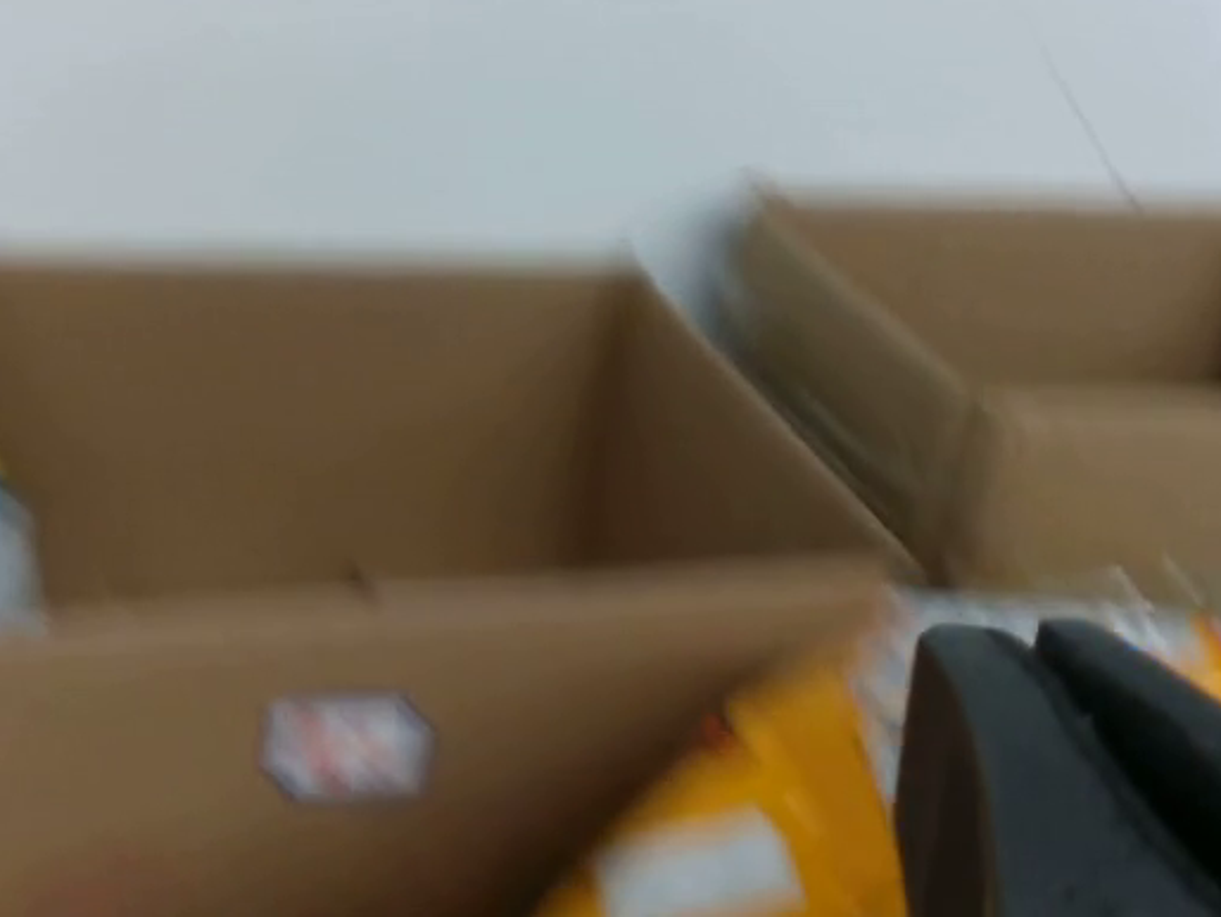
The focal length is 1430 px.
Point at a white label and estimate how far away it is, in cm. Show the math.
Pixel: (333, 749)
Endpoints: (264, 747), (431, 747)
Apparent size = 431 − 264 = 167 px
True size ≈ 4.2 cm
Distance = focal length × true size ÷ apparent size = 1430 × 4.2 ÷ 167 = 36.0 cm
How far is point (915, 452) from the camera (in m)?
0.483
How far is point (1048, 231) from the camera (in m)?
0.574
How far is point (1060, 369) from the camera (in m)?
0.599
